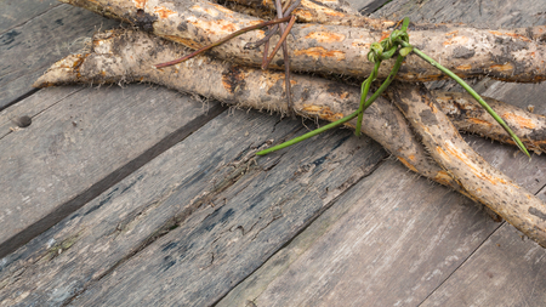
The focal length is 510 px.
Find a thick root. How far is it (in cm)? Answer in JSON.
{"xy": [239, 89], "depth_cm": 48.3}
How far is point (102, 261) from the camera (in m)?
0.453
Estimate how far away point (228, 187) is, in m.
0.486
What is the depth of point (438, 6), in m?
0.578
